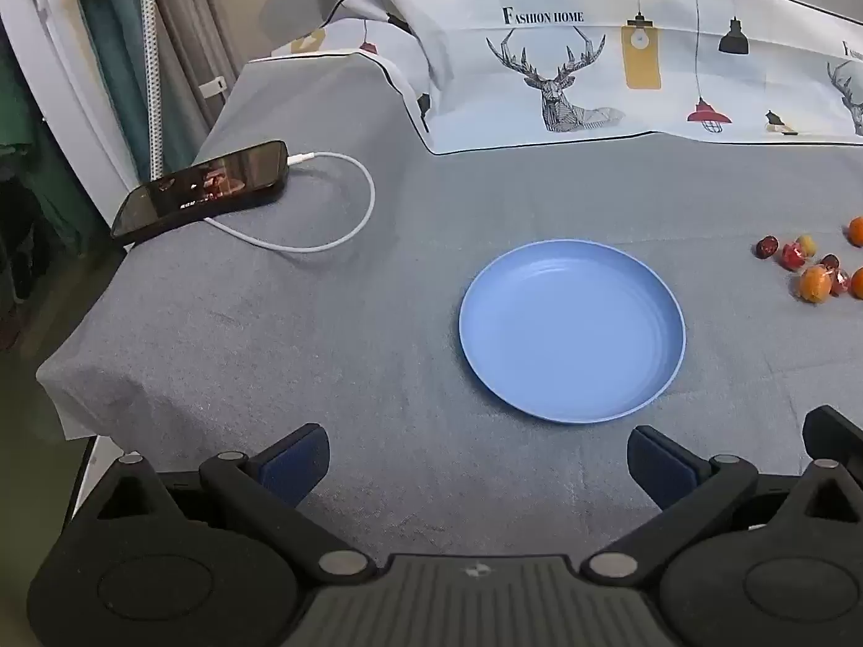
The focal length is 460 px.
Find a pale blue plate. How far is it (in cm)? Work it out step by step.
Location: (572, 330)
Endpoints: (459, 331), (685, 331)
Size in the image = 685 - 459 = 226 px
Actual size: about 20.1 cm
Depth = focal length * actual size / size in the image = 460 * 20.1 / 226 = 40.9 cm
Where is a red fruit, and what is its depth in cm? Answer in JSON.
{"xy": [792, 258], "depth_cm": 43.5}
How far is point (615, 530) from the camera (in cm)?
30.7
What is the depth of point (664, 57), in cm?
62.8
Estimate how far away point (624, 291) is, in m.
0.428
